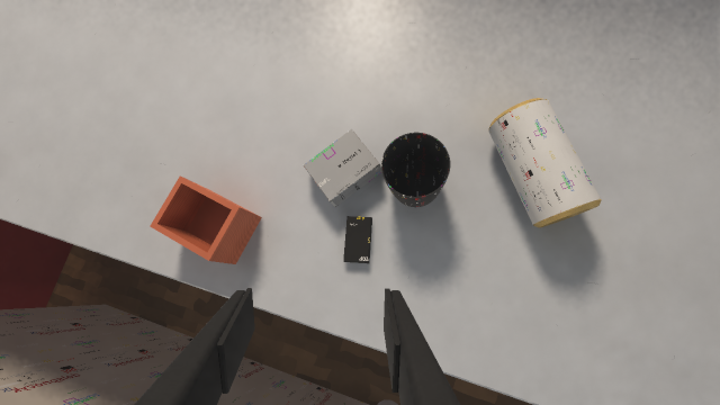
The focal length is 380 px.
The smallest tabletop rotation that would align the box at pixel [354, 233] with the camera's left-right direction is 86 degrees.
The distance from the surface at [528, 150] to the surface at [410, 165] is 13 cm.
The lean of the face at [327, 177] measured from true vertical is 90 degrees.
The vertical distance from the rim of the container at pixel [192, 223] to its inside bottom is 5 cm.
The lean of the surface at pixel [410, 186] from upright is 90 degrees.
